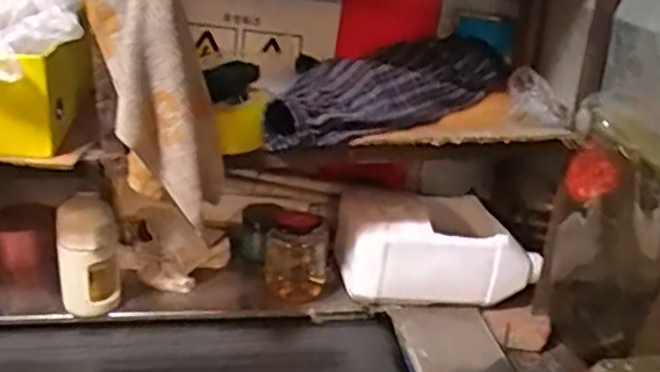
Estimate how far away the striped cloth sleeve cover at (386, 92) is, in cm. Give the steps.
Endpoints: (264, 117), (504, 61)
Physical span ≈ 33.6 cm
Span in pixels = √((504 − 264)² + (117 − 61)²) = 246 px
Focal length ≈ 690 px
Depth = focal length × physical span / span in pixels = 690 × 33.6 / 246 = 94.2 cm
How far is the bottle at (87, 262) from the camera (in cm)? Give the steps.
Endpoints: (85, 191), (90, 317)
Physical span ≈ 17.0 cm
Span in pixels = √((90 − 85)² + (317 − 191)²) = 126 px
Depth = focal length × physical span / span in pixels = 690 × 17.0 / 126 = 93.1 cm
